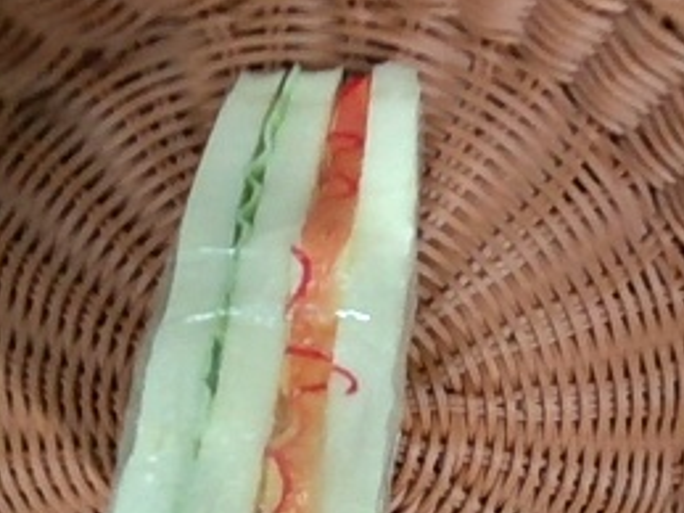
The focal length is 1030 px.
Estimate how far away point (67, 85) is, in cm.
26.2
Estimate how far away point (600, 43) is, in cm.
25.1
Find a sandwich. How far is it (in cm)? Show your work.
Position in the image: (270, 416)
Endpoints: (128, 415), (396, 439)
Size in pixels = sqrt((396 - 128)^2 + (439 - 415)^2) = 269 px
Physical size ≈ 5.6 cm
Depth = focal length * physical size / size in pixels = 1030 * 5.6 / 269 = 21.4 cm
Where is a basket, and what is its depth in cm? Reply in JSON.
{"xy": [682, 136], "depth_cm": 25.5}
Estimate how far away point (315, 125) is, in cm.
24.2
